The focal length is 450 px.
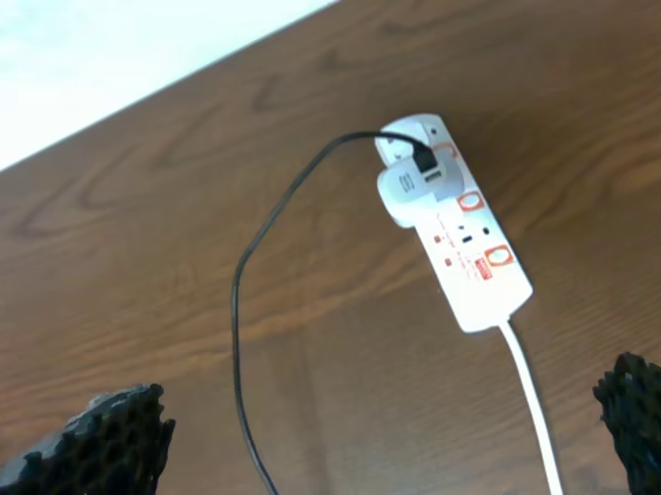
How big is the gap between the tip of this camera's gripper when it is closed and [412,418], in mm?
296

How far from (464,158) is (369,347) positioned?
19.8 centimetres

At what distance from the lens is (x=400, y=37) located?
1.581ft

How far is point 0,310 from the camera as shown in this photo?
544 mm

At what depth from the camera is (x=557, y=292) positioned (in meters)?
0.356

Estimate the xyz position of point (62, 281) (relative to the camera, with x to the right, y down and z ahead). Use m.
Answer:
(-0.301, 0.038, 0.527)

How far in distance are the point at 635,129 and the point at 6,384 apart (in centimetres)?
68.5

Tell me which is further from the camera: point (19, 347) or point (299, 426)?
point (19, 347)

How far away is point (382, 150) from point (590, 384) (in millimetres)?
262

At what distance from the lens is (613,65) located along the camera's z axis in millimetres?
403

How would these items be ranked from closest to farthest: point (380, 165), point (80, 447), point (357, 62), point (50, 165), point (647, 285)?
point (80, 447) → point (647, 285) → point (380, 165) → point (357, 62) → point (50, 165)

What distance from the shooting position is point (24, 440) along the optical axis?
0.479 metres

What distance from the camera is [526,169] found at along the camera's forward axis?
397 millimetres

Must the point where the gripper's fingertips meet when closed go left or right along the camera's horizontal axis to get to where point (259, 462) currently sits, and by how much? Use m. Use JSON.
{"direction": "left", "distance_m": 0.068}

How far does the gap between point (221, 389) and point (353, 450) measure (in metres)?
0.137

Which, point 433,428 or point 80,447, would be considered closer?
point 80,447

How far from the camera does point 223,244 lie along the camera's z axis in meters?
0.473

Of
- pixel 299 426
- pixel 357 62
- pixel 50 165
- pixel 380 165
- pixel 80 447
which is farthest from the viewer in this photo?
pixel 50 165

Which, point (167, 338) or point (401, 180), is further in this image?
point (167, 338)

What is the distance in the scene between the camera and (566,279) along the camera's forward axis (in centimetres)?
35.7

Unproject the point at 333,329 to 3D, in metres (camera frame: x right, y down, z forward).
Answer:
(0.004, 0.074, 0.409)

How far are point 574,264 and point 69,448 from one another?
0.378 metres

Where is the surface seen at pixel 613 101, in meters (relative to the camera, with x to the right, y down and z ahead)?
(0.264, -0.137, 0.393)

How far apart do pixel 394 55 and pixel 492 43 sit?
10.2 cm

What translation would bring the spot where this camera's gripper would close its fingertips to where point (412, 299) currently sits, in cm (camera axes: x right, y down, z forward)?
(6.6, 1.1, 29.9)

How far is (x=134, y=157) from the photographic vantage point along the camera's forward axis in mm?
550

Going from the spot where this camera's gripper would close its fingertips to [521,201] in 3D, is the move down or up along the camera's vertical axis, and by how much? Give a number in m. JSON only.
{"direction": "up", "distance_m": 0.076}
